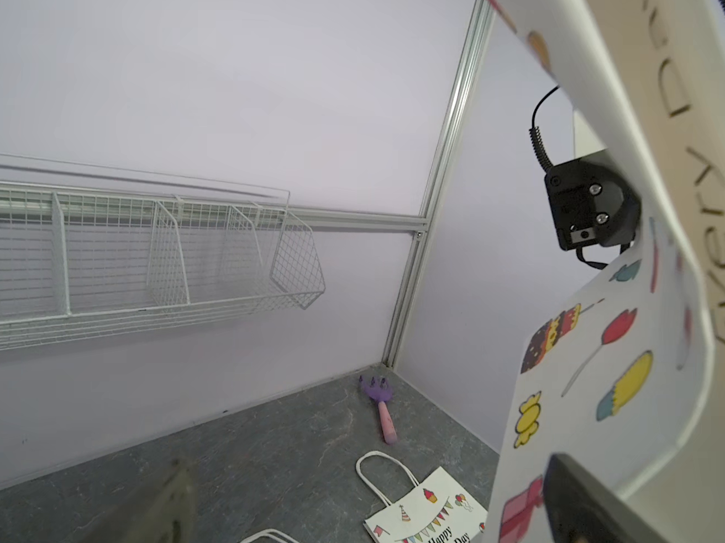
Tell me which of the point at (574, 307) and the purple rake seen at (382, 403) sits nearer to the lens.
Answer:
the point at (574, 307)
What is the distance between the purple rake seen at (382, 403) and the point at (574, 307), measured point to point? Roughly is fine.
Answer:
67 centimeters
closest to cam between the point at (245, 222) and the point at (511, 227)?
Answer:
the point at (245, 222)
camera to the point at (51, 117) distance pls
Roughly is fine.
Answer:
43 centimeters
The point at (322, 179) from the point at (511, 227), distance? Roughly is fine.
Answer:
43 centimeters
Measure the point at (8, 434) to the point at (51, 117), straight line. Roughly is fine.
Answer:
41 centimeters
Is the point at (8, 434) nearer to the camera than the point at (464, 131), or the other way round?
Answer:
the point at (8, 434)
